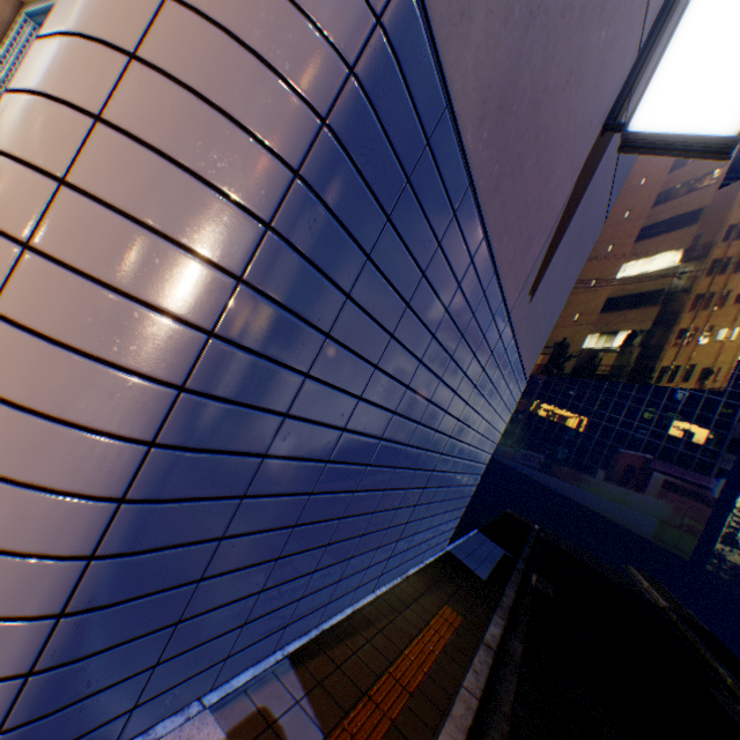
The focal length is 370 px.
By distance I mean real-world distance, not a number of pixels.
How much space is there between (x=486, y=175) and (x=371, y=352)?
189 cm

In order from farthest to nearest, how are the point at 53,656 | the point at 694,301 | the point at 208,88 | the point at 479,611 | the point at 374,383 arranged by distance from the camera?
the point at 694,301
the point at 479,611
the point at 374,383
the point at 53,656
the point at 208,88

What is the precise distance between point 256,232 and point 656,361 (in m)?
28.0

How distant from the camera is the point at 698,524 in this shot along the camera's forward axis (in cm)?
7788

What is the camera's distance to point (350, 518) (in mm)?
3688

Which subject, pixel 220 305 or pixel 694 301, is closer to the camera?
pixel 220 305

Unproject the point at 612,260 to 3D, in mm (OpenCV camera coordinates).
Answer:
(20572, -9279, 31422)

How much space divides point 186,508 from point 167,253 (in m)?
1.27

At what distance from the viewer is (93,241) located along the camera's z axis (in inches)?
55.8

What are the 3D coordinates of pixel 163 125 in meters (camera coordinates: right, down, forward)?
(-0.80, -0.95, 1.44)

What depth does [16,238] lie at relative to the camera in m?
1.39

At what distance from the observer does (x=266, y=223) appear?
1.69 metres

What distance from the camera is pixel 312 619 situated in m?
3.91

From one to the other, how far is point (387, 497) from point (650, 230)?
35.1m

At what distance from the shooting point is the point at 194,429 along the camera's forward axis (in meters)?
1.78

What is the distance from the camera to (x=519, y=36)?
2.78 meters

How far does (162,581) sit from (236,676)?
70.2 inches

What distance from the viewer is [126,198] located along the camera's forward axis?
1431 mm

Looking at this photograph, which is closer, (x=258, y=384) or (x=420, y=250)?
(x=258, y=384)

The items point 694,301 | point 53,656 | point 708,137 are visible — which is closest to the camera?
point 53,656

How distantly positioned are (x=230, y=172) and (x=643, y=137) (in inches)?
247

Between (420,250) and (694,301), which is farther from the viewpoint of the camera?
(694,301)

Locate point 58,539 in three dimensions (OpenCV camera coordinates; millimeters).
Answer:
(-1287, 700, 1528)
